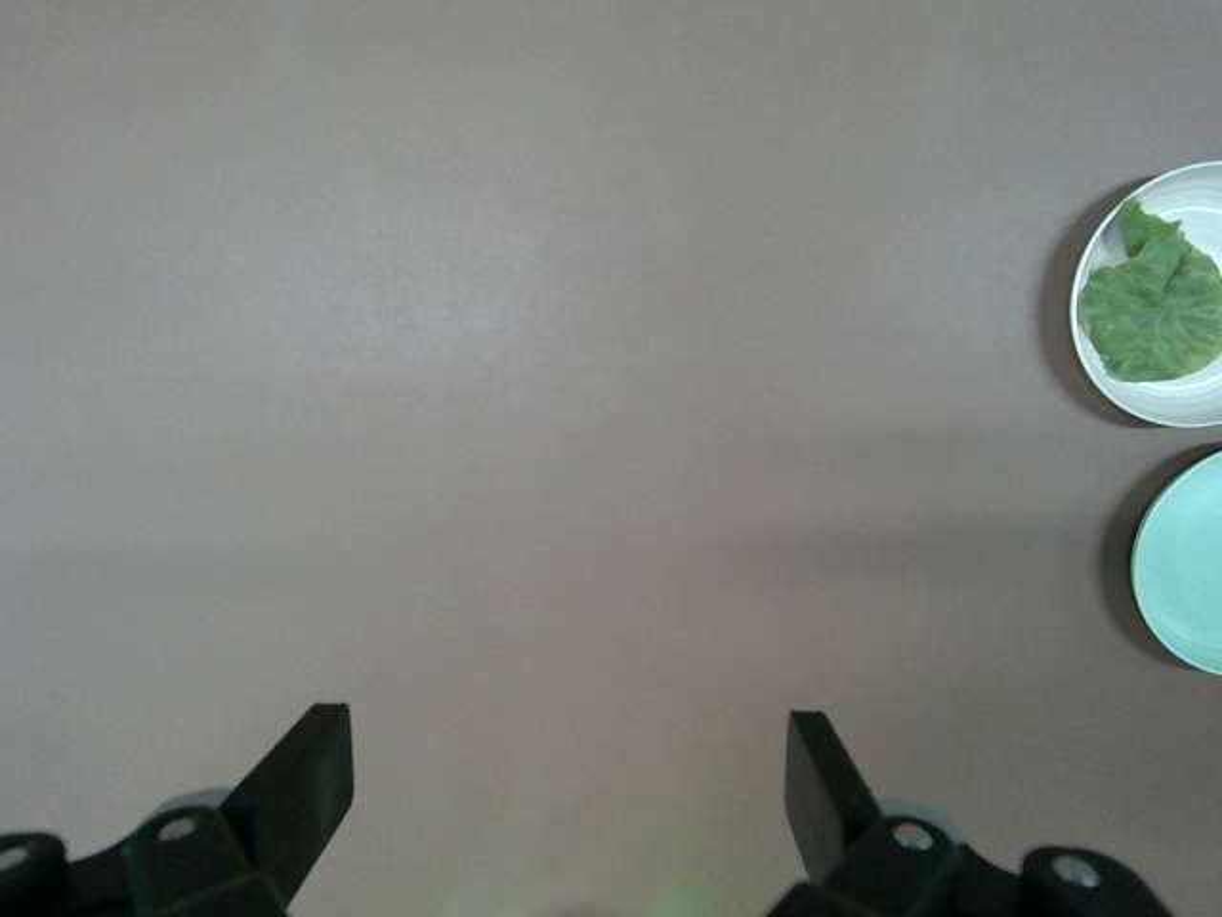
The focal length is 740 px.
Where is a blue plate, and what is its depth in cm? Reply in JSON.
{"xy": [1177, 553], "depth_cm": 60.1}
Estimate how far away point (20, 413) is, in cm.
65.4
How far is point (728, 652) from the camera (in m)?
0.65
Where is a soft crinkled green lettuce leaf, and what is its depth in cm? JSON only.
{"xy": [1152, 310], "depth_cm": 57.4}
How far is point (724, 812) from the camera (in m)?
0.67
